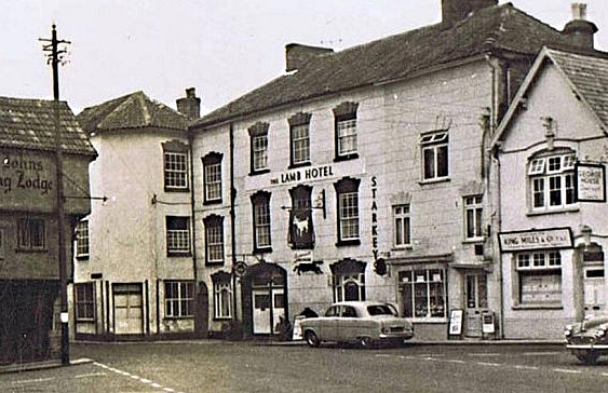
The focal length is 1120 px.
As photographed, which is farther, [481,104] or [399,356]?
[481,104]

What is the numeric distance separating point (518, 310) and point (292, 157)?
10921 mm

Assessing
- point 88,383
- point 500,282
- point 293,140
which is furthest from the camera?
point 293,140

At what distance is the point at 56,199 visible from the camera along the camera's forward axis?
2756 cm

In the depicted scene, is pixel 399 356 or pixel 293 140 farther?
pixel 293 140

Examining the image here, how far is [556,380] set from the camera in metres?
17.4

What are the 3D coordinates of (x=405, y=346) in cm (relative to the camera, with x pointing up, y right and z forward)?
(-389, 264, 2909)

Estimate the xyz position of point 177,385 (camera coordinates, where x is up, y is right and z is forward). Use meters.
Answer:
(-3.03, -2.02, 17.81)

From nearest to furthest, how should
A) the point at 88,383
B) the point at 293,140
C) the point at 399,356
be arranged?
the point at 88,383
the point at 399,356
the point at 293,140

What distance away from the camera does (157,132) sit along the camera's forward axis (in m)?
40.3

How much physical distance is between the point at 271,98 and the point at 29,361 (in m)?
14.0

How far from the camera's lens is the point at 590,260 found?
87.6 ft

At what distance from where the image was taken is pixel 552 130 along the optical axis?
89.4 ft

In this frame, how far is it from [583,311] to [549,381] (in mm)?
10057

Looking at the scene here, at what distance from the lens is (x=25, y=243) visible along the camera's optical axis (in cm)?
2741

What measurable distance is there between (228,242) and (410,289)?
31.5 feet

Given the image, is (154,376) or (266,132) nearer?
(154,376)

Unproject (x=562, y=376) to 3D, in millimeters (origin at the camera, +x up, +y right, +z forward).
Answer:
(-2899, 4161, 18056)

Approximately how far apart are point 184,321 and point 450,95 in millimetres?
15043

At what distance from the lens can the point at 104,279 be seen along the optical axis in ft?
130

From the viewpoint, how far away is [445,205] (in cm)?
3070

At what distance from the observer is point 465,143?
30.0 m

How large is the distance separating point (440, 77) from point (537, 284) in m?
6.32
